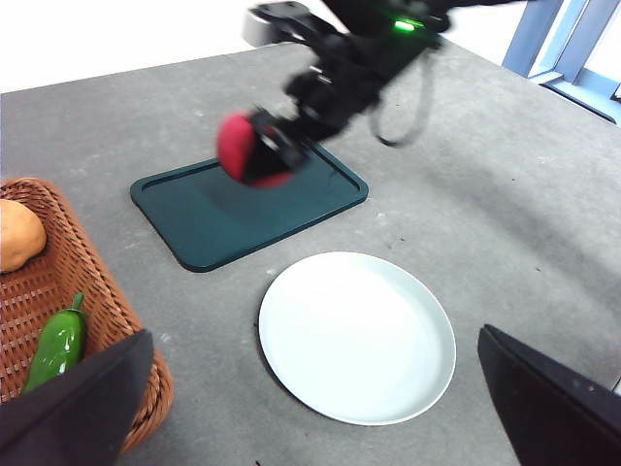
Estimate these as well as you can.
Prompt: From which side should air be blown at the basket located at (37, 290) to move it away from the photo's middle, left or right?
Response: Right.

Prompt: For the shortest reach from an image edge to the green pepper located at (63, 335), should the arm enter from the left or right edge?
Response: Left.

